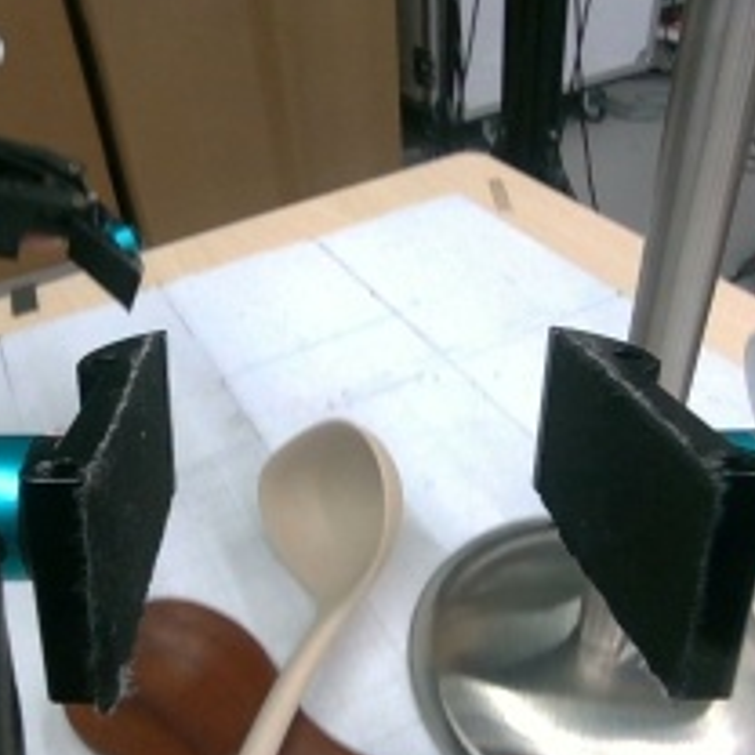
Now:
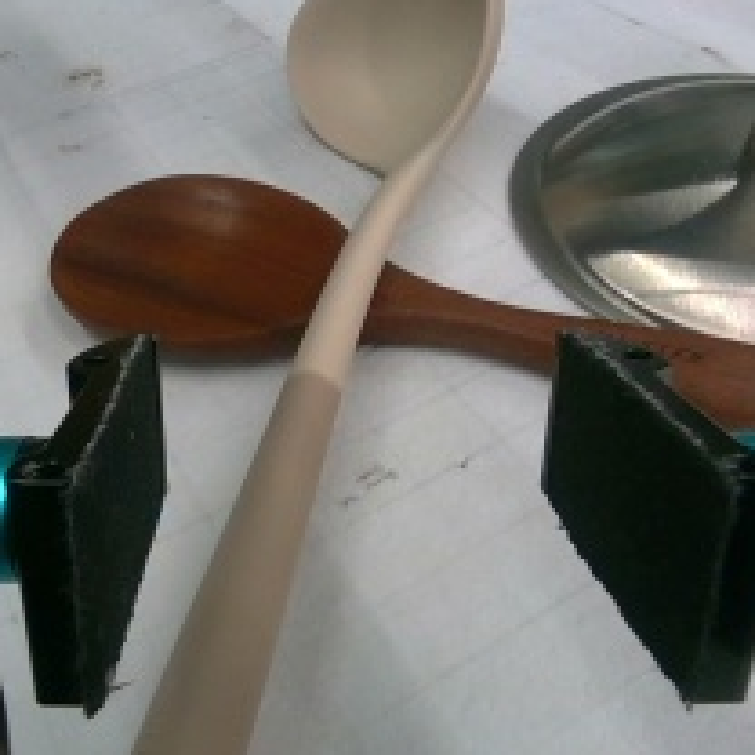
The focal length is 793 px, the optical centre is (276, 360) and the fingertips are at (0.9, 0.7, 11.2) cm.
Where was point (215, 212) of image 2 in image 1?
[189, 635]
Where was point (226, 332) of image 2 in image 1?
out of view
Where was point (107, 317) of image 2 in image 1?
[97, 734]
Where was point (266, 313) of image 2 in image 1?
[209, 748]
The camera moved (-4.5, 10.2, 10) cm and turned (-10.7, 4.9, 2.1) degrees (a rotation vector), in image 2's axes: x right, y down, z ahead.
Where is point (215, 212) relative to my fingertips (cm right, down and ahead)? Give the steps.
Match in image 1: (189, 635)
Lens distortion: small
Without the rotation = (189, 635) rotated by (10.7, -4.9, -2.1) degrees = (132, 484)
Disparity in y = 484 − 212 = 272 px
Pixels from centre = 484 − 360 = 124 px
Depth = (focal length × move down − pixels from centre × move ahead) ÷ disparity = (793 × 10.2 − 124 × 10) ÷ 272 = (8088.6 − 1240) ÷ 272 = 6848.6 ÷ 272 = 25.2 cm
Right of the camera = (x − centre x) × depth ÷ focal length = (215 − 276) × 25.2 ÷ 793 = -1.9 cm
Down from the camera = (y − centre y) × depth ÷ focal length = (212 − 360) × 25.2 ÷ 793 = -4.7 cm
From the fingertips = (right, down, depth) − fingertips = (-1.9, -4.7, 25.2) − (0.9, 0.7, 11.2) = (-2.8, -5.4, 14.0) cm
Between the fingers? no
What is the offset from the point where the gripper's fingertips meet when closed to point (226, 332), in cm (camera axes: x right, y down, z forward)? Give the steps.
Match in image 1: out of view, so can't triangulate
Depth by eye ≈ 21.1 cm
Right of the camera = (x − centre x) × depth ÷ focal length = (226 − 276) × 21.1 ÷ 793 = -1.3 cm
Down from the camera = (y − centre y) × depth ÷ focal length = (332 − 360) × 21.1 ÷ 793 = -0.7 cm
From the fingertips = (right, down, depth) − fingertips = (-1.3, -0.7, 21.1) − (0.9, 0.7, 11.2) = (-2.2, -1.4, 9.9) cm
Between the fingers? no
